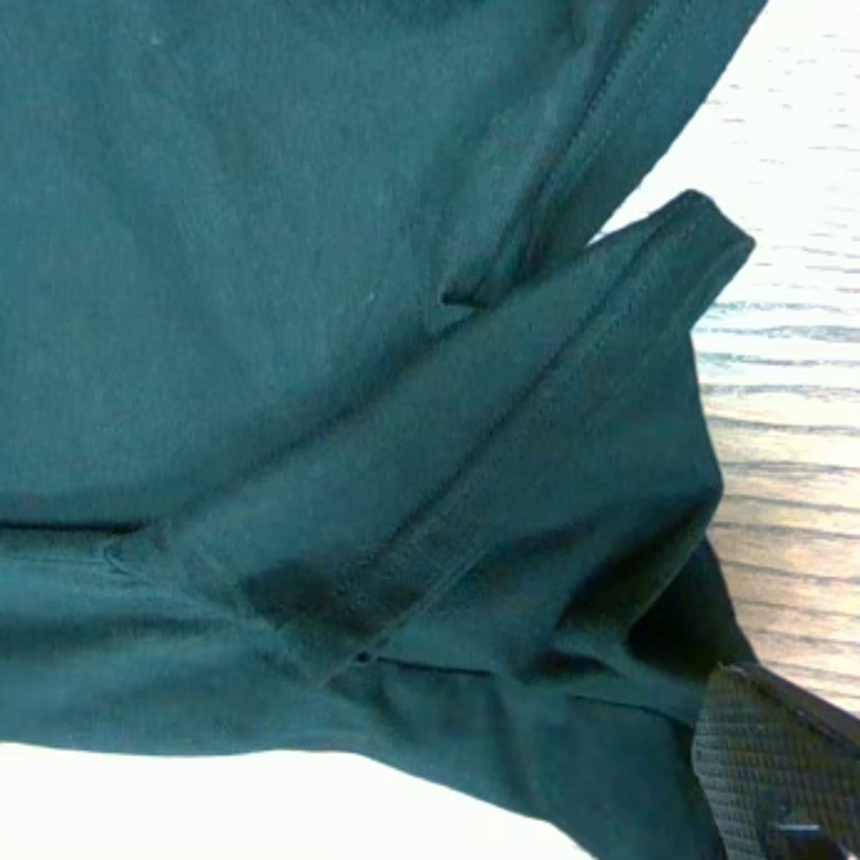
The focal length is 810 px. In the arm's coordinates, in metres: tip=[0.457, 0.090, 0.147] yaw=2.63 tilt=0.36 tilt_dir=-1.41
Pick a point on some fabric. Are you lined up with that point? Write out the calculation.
Fabric: pixel (113, 376)
Where the gripper would land: (438, 461)
Error right in the picture ≈ -0.101 m
Error up in the picture ≈ 0.020 m
Picture right, in the arm's axes = (cos(yaw), sin(yaw)) = (cos(2.63), sin(2.63)) = (-0.872, 0.490)
Picture up, in the arm's axes = (-sin(yaw), cos(yaw)) = (-0.490, -0.872)
Move = error right * picture right + error up * picture up = -0.101 * (-0.872, 0.490) + 0.020 * (-0.490, -0.872) = (0.078, -0.067) m
Target = tip + move = (0.457, 0.090) + (0.078, -0.067) = (0.535, 0.023) m
Distance to move = sqrt(0.078^2 + (-0.067)^2) = 0.103 m
Lined up (within 0.02 m)? 0.103 >= 0.02, so no
